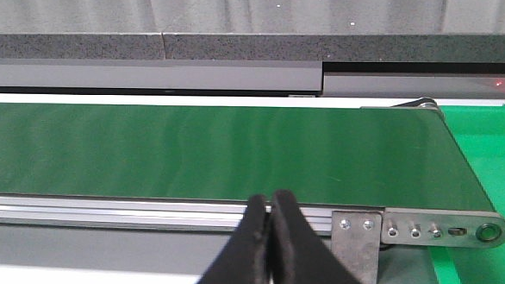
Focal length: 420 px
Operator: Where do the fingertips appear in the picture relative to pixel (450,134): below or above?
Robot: below
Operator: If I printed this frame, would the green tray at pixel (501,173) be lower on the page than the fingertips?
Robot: no
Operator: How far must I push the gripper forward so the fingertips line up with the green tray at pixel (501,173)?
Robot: 29.2 centimeters
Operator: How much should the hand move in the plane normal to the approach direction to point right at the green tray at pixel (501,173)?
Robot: 23.6 centimeters to the right, 14.3 centimeters down
